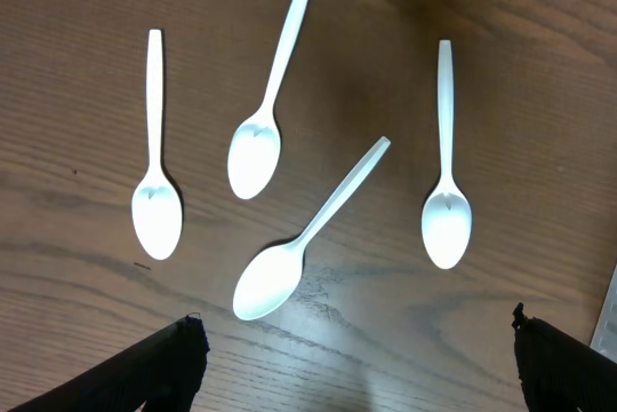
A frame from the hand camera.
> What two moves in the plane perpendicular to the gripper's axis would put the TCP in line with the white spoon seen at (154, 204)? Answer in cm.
15.0 centimetres to the left, 4.7 centimetres down.
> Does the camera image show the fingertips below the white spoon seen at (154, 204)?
Yes.
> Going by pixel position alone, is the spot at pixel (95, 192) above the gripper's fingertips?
Yes.
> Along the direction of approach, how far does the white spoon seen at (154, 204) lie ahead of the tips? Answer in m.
0.177 metres.
